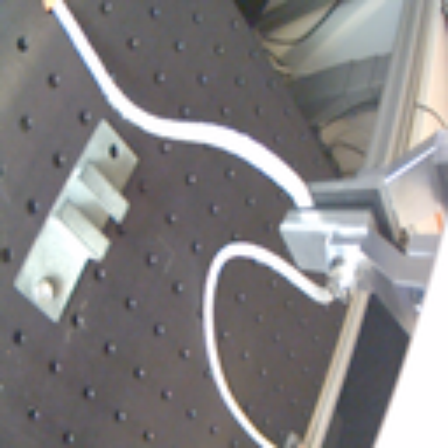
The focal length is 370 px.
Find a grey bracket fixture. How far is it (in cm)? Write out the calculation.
Position in the image: (47, 271)
Edge pixels: (52, 207), (98, 232)
Size in the image = sqrt((98 - 52)^2 + (232 - 207)^2) = 52 px
Actual size: about 2.5 cm
Distance = focal length * actual size / size in the image = 370 * 2.5 / 52 = 17.8 cm
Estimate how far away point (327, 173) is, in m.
0.342
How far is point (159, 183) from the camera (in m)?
0.235
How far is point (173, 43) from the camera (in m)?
0.239
